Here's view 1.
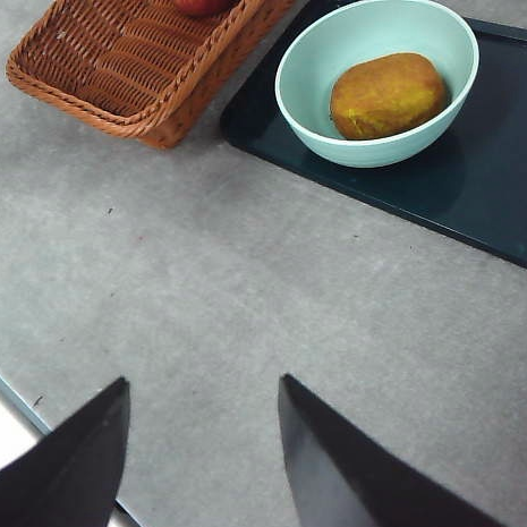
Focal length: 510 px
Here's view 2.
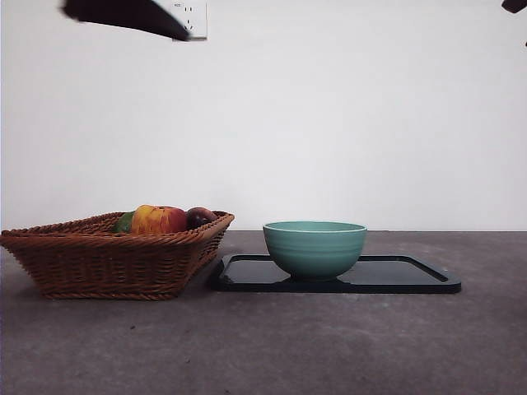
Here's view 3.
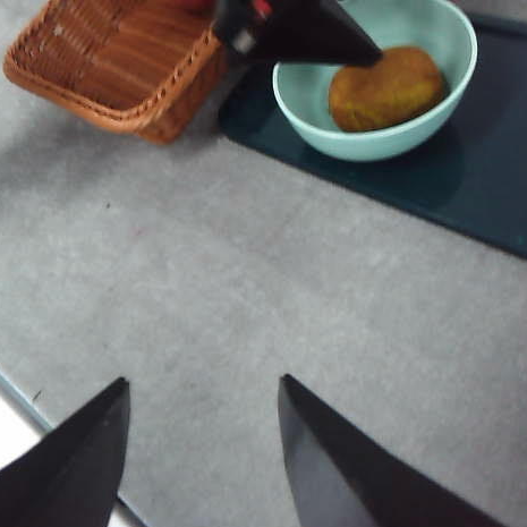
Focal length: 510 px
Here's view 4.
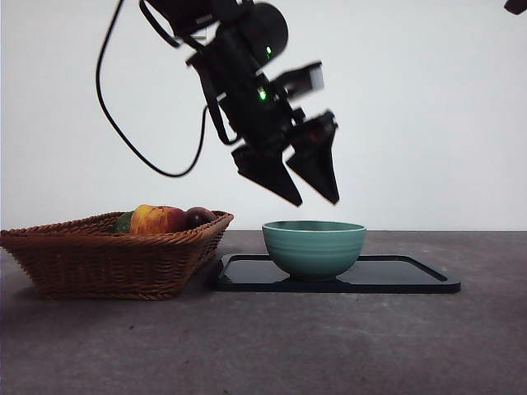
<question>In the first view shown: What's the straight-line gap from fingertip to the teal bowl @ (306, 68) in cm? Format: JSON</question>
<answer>{"result_cm": 30.0}</answer>
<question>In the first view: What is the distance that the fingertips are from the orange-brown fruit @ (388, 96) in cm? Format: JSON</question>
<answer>{"result_cm": 26.6}</answer>
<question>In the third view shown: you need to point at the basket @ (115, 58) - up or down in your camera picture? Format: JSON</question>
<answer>{"result": "up"}</answer>
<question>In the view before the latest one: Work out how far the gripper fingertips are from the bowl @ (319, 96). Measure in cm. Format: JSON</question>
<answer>{"result_cm": 29.9}</answer>
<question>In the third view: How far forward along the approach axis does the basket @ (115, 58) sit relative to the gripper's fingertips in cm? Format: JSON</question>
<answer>{"result_cm": 41.4}</answer>
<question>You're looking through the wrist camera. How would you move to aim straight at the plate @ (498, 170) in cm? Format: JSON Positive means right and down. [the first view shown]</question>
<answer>{"right_cm": 18.6, "down_cm": -1.4}</answer>
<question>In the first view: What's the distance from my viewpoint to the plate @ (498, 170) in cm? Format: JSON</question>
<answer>{"result_cm": 32.1}</answer>
